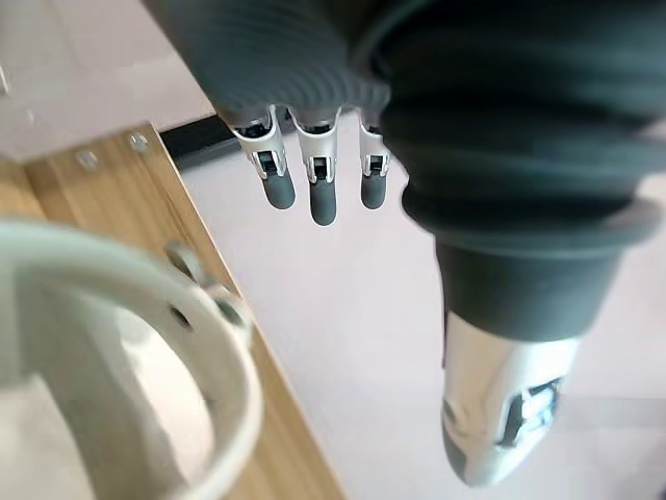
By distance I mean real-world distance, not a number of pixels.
Checking: how far is the spot at (195, 467) from the spot at (562, 190)? -> Approx. 14.0 centimeters
What depth does the camera see the spot at (17, 360) at? -> Approx. 10.4 centimeters
Along the viewing direction, how far away is the spot at (633, 38)? -> Approx. 3.5 centimeters
Check which of the spot at (41, 48) and the spot at (562, 190) is farther from the camera. -> The spot at (41, 48)
Need the farther of the spot at (79, 384) and the spot at (633, 233) from the camera. -> The spot at (79, 384)
please estimate depth for the spot at (195, 467) -> Approx. 11.5 centimeters
Let me check the distance from the spot at (41, 48) to the spot at (79, 384). -> Approx. 22.0 centimeters
